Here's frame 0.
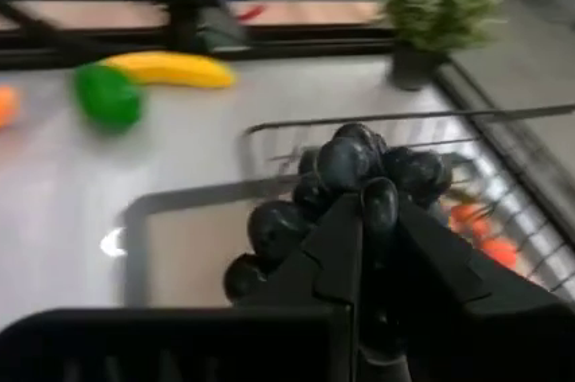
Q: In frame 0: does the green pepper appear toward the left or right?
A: Left.
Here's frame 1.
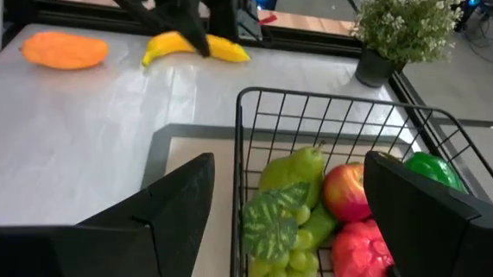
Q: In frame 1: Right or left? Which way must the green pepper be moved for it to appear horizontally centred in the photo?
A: Left.
